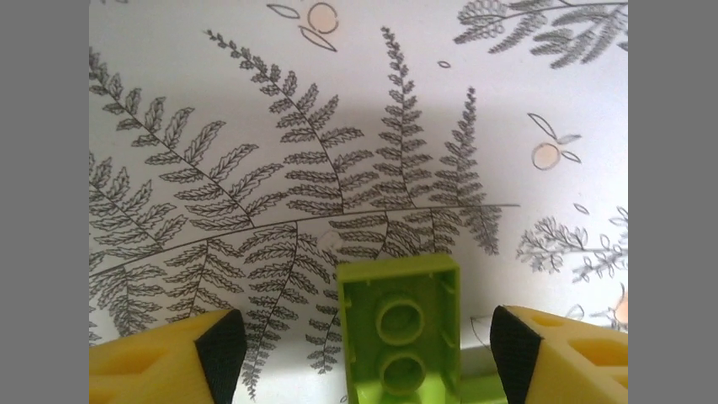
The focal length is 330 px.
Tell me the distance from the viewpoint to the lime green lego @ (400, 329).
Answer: 91 millimeters
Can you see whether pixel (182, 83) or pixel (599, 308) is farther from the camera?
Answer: pixel (599, 308)
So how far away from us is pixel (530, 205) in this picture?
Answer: 99 millimeters
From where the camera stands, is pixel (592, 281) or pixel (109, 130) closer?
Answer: pixel (109, 130)
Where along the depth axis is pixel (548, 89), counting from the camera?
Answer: 93 millimeters
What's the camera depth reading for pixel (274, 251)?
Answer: 92 millimeters
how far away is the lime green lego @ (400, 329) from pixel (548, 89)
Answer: 80 millimeters
